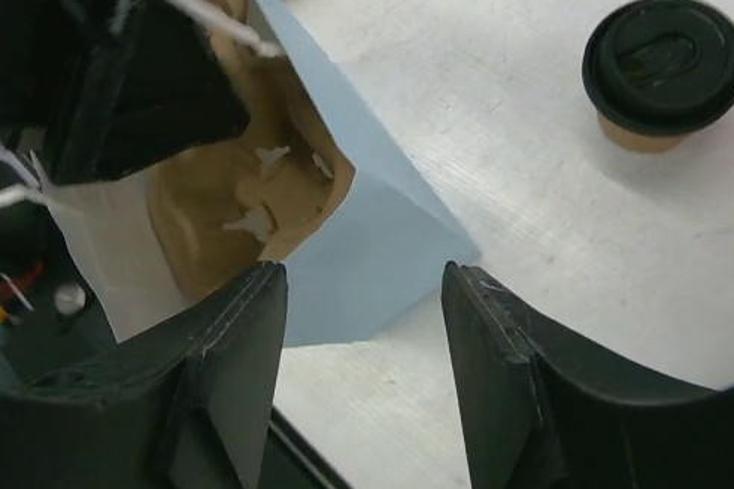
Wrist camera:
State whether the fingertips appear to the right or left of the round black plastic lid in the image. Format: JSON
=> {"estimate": "left"}
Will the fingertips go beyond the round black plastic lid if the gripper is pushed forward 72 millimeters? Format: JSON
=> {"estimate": false}
